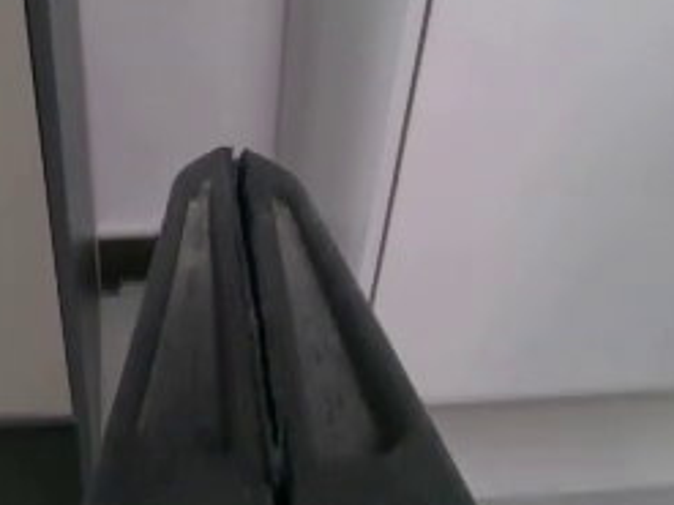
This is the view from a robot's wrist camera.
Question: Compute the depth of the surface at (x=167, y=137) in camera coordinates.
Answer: 75.8cm

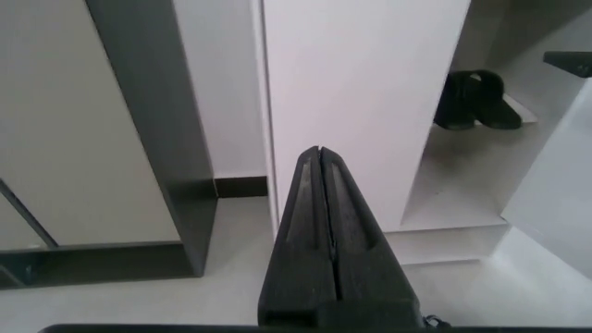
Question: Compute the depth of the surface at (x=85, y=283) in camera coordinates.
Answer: 64.4cm

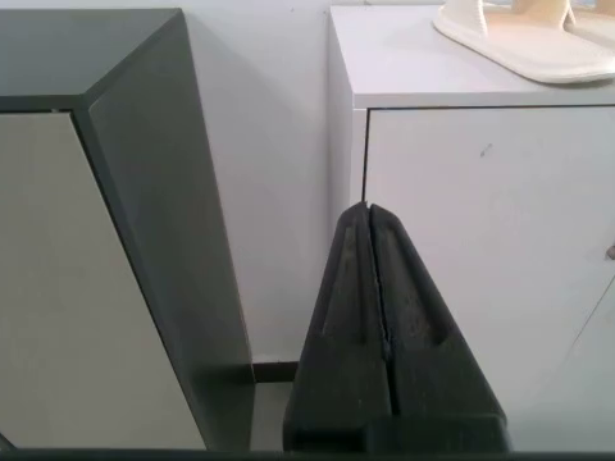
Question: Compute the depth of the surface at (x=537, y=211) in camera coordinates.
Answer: 28.7cm

